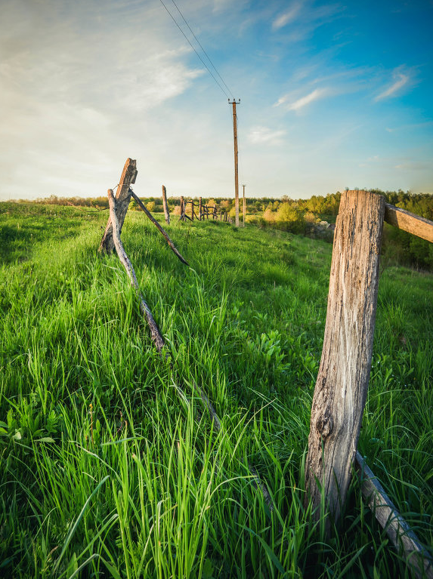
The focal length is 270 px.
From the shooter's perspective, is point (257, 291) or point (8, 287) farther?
point (257, 291)

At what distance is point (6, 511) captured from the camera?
1407 mm

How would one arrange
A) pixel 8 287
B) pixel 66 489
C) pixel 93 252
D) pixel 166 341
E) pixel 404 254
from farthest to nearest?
pixel 404 254 → pixel 93 252 → pixel 8 287 → pixel 166 341 → pixel 66 489

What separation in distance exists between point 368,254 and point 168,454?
1546 mm

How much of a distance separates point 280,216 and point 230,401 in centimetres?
4435

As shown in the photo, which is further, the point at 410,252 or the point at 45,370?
the point at 410,252

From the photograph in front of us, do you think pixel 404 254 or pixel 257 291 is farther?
pixel 404 254

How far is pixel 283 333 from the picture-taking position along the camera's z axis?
11.5 feet

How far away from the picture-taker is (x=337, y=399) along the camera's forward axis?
1307 millimetres

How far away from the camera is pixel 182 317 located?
3.14 metres

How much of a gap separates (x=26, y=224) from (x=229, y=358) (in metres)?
10.0

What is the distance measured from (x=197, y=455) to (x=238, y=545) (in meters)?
0.46

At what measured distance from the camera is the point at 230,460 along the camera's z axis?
4.78 feet

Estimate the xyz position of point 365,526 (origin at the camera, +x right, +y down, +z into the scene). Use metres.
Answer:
(0.74, 1.19, 1.33)

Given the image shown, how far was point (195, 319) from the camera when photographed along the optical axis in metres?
3.12

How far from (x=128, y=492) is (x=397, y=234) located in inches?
1422

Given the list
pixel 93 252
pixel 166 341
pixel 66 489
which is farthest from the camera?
pixel 93 252

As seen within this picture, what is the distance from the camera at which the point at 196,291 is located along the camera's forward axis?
156 inches

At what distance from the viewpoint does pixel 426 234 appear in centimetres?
110

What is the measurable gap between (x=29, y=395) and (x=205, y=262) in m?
4.26

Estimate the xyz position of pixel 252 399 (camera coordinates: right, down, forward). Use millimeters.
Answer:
(310, 963, 2320)

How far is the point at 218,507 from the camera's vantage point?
4.09 ft

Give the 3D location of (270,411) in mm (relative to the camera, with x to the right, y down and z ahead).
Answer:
(465, 1055, 2305)
